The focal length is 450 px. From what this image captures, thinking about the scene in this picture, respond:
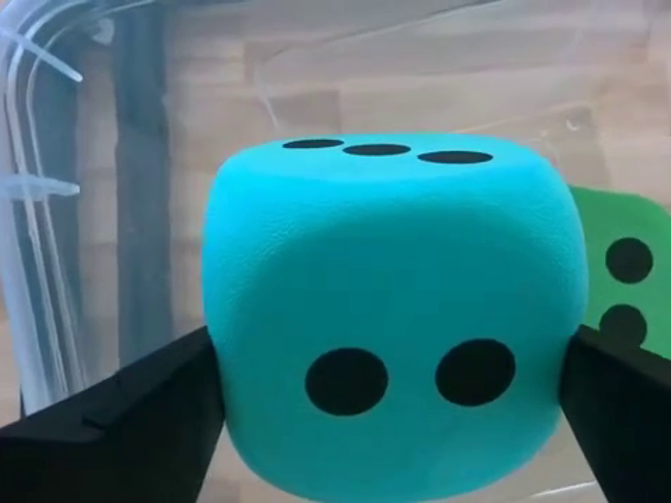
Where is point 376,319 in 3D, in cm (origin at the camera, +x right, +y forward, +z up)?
(0.8, 8.3, -1.2)

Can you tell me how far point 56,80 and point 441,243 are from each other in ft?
0.929

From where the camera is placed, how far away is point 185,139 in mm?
268

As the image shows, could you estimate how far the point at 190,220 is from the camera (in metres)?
0.265

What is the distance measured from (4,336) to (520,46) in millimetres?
339

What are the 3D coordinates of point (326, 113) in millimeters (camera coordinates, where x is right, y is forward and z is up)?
(-5, 261, 79)

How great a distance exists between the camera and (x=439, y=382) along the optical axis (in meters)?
0.087

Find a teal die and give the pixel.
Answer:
(385, 315)

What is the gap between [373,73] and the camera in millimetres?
260

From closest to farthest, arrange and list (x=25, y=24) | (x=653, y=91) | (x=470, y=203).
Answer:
(x=470, y=203) → (x=25, y=24) → (x=653, y=91)

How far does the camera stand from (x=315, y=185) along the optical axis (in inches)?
3.17

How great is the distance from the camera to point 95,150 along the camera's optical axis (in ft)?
0.887

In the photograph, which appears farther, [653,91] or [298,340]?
[653,91]

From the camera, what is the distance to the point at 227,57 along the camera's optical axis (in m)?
0.268

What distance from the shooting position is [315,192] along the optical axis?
0.261ft

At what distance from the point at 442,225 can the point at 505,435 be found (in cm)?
4.8

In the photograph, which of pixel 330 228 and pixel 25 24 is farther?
pixel 25 24
